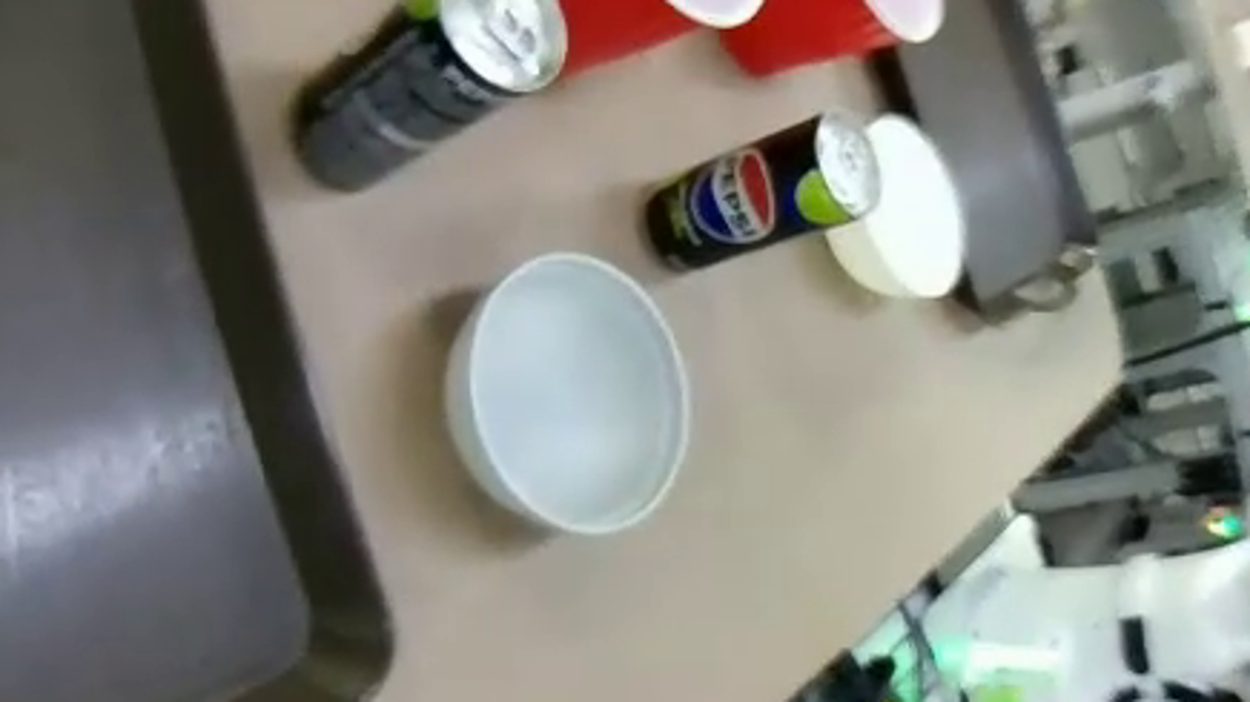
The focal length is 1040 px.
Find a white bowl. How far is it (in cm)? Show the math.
Position in the image: (566, 405)
Endpoints: (566, 256), (566, 531)
Size in the image = 531 - 256 = 275 px
Actual size ≈ 12.0 cm
Depth = focal length * actual size / size in the image = 1040 * 12.0 / 275 = 45.4 cm
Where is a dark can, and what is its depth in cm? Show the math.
Position in the image: (804, 181)
Endpoints: (746, 147), (777, 242)
Size in the image = sqrt((777 - 746)^2 + (242 - 147)^2) = 100 px
Actual size ≈ 4.7 cm
Depth = focal length * actual size / size in the image = 1040 * 4.7 / 100 = 48.9 cm
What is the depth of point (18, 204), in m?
0.324
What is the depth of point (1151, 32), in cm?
206.4
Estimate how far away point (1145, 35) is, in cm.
207.7
